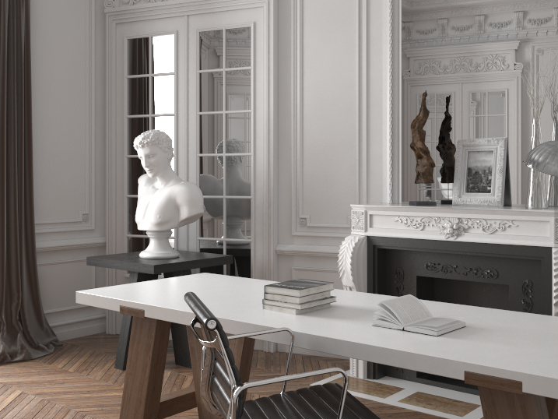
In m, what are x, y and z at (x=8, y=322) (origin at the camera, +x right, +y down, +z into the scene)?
(-2.00, 0.83, 5.14)

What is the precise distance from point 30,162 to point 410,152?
2.85 meters

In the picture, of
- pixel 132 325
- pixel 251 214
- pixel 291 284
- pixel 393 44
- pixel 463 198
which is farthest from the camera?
pixel 251 214

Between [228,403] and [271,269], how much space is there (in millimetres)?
3110

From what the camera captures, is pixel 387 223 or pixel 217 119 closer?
pixel 387 223

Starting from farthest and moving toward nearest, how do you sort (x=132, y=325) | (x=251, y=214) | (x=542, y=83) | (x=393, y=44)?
1. (x=251, y=214)
2. (x=393, y=44)
3. (x=542, y=83)
4. (x=132, y=325)

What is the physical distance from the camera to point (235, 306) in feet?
10.1

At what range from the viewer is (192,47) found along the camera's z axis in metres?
5.47

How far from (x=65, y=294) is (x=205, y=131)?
1766 millimetres

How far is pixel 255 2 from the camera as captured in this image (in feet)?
17.1

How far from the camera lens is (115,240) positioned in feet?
19.1

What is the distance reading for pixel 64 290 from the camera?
567cm

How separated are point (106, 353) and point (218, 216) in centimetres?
133

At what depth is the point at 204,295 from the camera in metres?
3.35

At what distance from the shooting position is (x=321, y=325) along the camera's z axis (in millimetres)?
2663

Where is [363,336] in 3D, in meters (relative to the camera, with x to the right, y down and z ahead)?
(0.30, 0.45, 2.48)

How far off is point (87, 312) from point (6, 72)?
6.82 ft

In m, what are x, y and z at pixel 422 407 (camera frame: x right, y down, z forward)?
(0.83, 1.13, 4.00)

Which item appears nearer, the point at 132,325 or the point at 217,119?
the point at 132,325

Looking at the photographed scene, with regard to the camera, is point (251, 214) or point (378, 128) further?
point (251, 214)

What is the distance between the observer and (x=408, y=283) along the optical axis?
14.7 ft

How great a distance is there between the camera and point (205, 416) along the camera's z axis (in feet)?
11.4

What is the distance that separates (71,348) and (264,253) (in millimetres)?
1678
